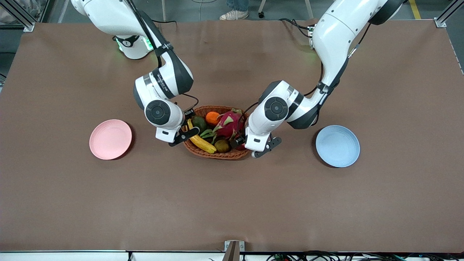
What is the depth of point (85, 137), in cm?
113.5
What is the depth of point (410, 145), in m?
1.10
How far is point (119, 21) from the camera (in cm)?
62.2
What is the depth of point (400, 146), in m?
1.10
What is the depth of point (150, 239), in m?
0.98
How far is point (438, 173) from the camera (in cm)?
104.6
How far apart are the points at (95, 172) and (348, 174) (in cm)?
113.2
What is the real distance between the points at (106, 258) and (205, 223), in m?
0.42
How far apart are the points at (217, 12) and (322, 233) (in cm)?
227.5
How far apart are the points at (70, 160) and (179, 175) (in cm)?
51.3
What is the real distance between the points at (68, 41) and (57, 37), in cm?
7.6
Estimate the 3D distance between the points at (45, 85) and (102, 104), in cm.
34.0
